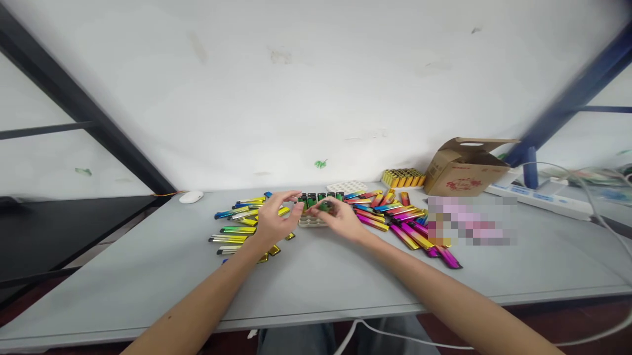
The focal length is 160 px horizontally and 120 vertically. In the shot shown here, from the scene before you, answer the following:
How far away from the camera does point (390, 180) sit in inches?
19.80

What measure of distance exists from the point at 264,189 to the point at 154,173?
1.066 feet

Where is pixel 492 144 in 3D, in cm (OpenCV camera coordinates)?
(45.4, -11.7, 41.2)

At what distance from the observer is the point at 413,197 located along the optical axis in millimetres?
472

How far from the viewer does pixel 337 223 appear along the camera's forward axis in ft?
0.90

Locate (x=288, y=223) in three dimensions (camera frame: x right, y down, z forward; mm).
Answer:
(-52, 102, 264)

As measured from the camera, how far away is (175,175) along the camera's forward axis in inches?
21.11

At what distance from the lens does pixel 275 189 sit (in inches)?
20.95

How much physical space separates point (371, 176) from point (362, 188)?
75mm

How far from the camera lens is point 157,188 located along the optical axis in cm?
50.8

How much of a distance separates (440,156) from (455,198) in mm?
243

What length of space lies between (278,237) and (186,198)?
398 mm

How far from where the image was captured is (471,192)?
45.2cm

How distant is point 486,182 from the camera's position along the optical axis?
1.352ft

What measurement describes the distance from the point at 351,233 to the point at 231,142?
509 millimetres

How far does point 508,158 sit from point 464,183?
278 millimetres

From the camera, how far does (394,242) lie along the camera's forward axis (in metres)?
0.33

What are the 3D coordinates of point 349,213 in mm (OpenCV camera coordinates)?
(55, 86, 289)
